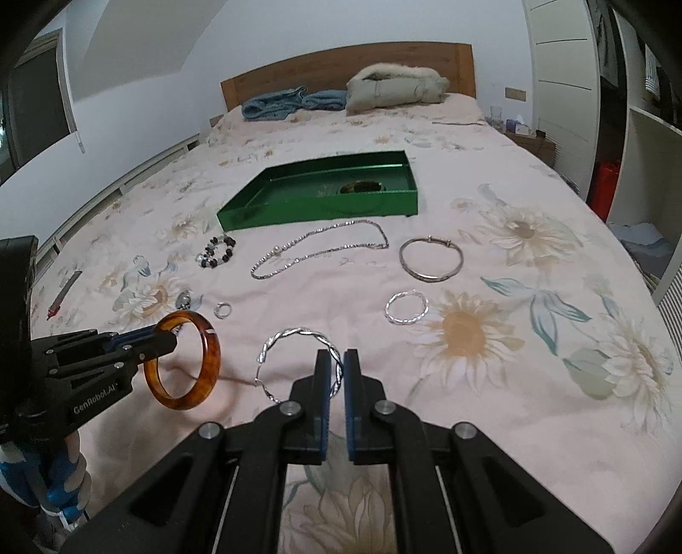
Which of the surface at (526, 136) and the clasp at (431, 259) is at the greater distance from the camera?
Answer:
surface at (526, 136)
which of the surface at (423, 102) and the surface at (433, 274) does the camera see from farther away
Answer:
surface at (423, 102)
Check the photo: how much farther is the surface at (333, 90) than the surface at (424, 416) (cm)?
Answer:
112.1
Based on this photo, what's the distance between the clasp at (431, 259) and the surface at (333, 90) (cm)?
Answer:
155.4
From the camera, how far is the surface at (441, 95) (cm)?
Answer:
99.0
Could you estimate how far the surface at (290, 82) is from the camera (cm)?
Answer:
141.5
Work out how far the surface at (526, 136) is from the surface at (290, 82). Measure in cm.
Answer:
158.7
